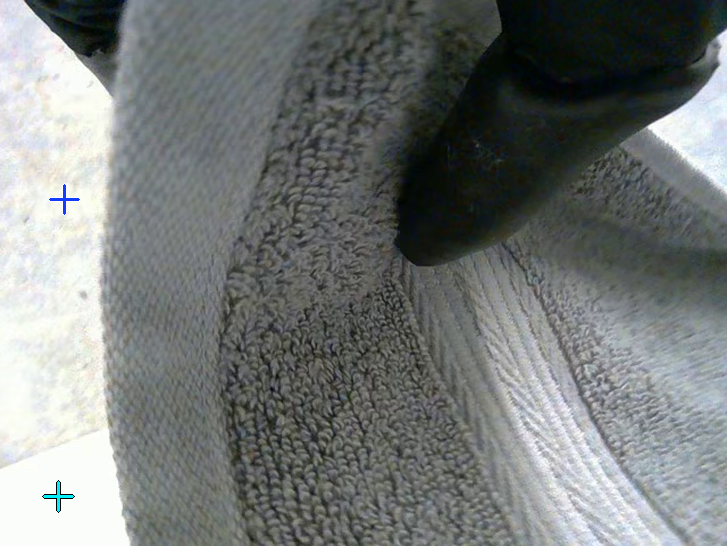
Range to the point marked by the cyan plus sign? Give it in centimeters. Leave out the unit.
31.7

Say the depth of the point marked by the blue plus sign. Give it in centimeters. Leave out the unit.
43.3

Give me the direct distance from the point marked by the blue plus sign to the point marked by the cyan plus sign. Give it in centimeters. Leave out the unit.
27.1

